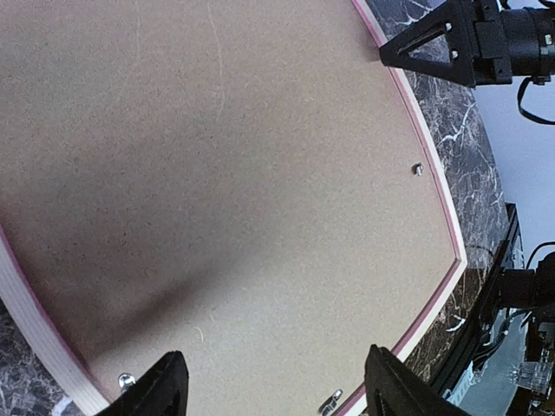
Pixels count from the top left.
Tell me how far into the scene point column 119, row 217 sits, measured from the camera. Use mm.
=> 135 millimetres
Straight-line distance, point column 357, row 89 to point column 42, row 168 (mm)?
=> 227 millimetres
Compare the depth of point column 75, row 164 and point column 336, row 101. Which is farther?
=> point column 336, row 101
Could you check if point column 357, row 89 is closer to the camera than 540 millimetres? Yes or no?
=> yes
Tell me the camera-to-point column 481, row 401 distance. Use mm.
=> 360 millimetres
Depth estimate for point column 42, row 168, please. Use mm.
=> 116 millimetres
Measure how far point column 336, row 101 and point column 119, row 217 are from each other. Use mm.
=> 169 millimetres
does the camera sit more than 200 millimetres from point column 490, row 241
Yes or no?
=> yes
